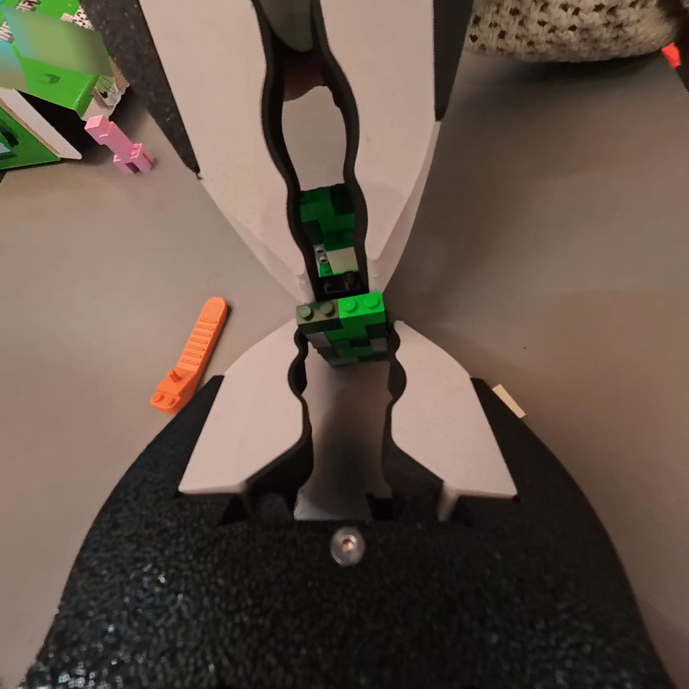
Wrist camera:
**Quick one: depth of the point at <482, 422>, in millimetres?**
Roughly 78 mm.

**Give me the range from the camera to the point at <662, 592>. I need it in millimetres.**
Roughly 105 mm.

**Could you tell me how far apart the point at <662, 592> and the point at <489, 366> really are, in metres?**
Roughly 0.098 m.

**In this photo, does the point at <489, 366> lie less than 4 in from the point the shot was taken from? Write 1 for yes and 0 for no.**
0

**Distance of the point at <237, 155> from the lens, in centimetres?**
Roughly 8.1 cm.

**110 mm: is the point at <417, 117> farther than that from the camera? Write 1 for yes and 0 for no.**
0

